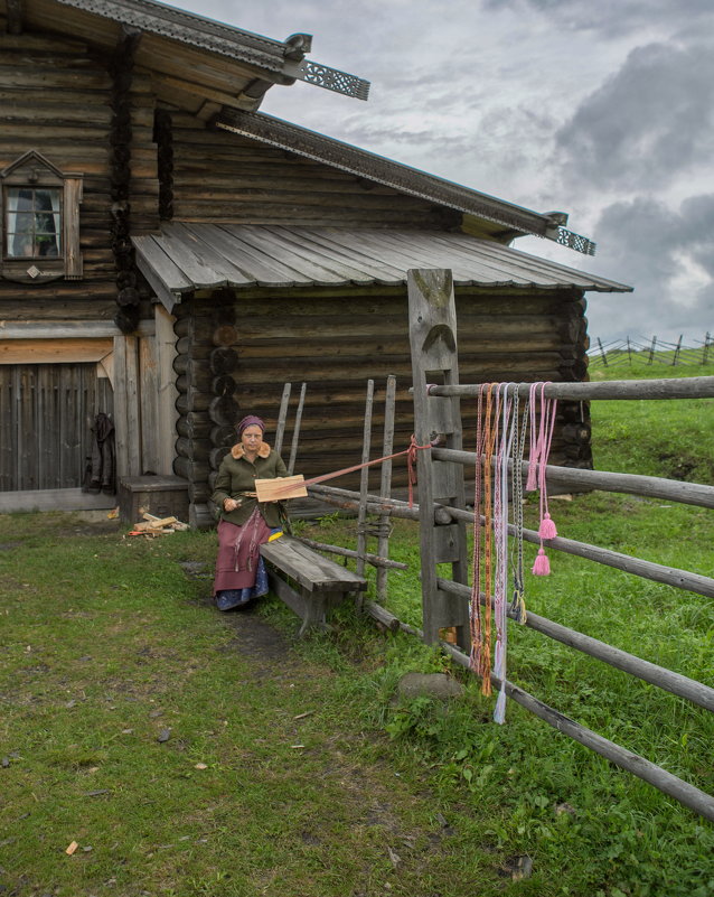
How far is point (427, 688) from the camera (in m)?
4.574
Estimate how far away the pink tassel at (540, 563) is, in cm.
394.5
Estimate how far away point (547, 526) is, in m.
3.967
